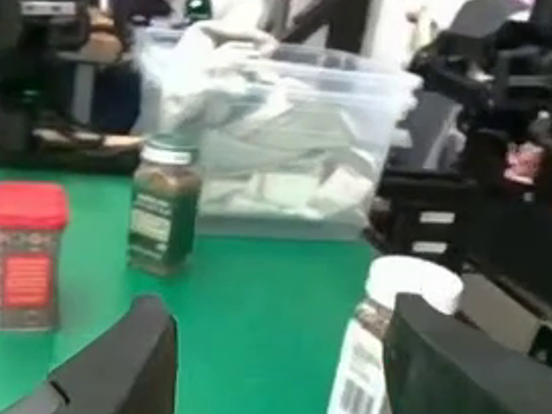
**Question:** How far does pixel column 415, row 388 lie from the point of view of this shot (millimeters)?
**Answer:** 92 mm

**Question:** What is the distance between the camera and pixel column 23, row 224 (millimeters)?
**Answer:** 447 mm

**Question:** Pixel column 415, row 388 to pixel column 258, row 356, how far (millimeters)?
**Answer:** 406 mm

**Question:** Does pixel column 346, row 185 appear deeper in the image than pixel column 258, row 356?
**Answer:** Yes

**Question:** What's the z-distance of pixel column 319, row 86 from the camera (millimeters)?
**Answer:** 627 mm

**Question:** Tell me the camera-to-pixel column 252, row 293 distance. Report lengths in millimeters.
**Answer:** 584 mm

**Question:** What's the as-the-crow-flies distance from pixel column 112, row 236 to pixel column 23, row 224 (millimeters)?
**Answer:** 197 mm

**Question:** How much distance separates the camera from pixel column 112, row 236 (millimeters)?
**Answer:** 643 mm

